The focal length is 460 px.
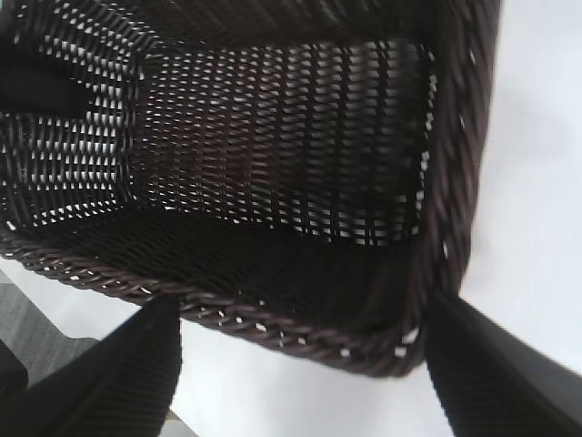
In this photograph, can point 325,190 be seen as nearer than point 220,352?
Yes

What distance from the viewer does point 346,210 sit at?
292mm

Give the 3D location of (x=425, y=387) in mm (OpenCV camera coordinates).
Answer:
(86, 117, 308)

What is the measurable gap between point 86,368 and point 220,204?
0.839ft

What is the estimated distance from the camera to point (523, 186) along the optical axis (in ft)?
1.016

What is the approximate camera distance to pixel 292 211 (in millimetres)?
309

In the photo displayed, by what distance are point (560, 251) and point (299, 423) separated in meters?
0.213

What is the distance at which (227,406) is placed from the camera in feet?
1.217

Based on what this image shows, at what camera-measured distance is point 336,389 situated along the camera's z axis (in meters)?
0.335

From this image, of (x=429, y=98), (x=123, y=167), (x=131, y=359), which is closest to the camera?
(x=131, y=359)

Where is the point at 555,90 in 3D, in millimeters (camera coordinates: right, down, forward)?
(174, -79, 314)

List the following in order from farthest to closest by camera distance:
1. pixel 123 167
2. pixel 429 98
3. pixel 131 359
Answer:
1. pixel 123 167
2. pixel 429 98
3. pixel 131 359

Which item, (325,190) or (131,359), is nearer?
(131,359)

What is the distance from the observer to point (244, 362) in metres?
0.373

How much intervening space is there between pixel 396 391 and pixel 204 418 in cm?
16.2

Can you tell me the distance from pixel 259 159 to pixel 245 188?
0.074 feet

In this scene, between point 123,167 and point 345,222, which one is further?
point 123,167

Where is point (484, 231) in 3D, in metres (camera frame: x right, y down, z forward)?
(0.127, 0.015, 0.314)

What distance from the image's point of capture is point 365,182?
288 millimetres

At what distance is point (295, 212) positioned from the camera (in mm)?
308

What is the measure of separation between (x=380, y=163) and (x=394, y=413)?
0.548ft

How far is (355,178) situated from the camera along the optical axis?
0.291 meters

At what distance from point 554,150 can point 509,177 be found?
3.1cm
